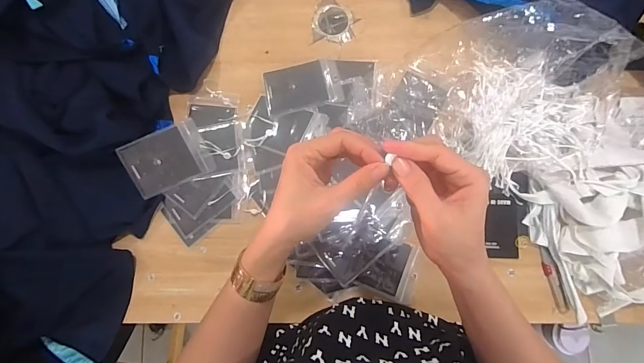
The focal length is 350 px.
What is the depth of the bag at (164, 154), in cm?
57.0
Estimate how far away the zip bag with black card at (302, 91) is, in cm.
60.0
